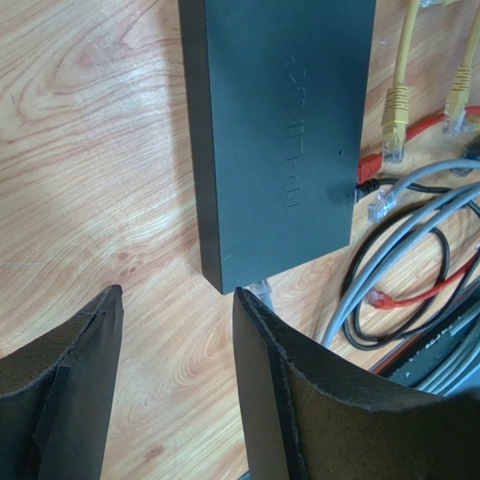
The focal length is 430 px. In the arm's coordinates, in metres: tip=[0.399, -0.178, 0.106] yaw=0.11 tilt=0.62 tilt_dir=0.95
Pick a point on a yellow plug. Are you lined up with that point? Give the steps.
Yellow plug: at (397, 105)
Spot straight below the gripper: (101, 212)
Offset right in the image ≈ 0.174 m
Offset up in the image ≈ 0.050 m
Image right, in the arm's axes = (cos(yaw), sin(yaw)) = (cos(0.11), sin(0.11)) = (0.994, 0.110)
Image up, in the arm's axes = (-sin(yaw), cos(yaw)) = (-0.110, 0.994)
Move = offset right × image right + offset up × image up = 0.174 × (0.994, 0.110) + 0.050 × (-0.110, 0.994) = (0.167, 0.069) m
Target = tip + move = (0.399, -0.178) + (0.167, 0.069) = (0.566, -0.109) m
Distance to move = √(0.167² + 0.069²) = 0.181 m
Lined up (within 0.02 m)? 0.181 ≥ 0.02, so no
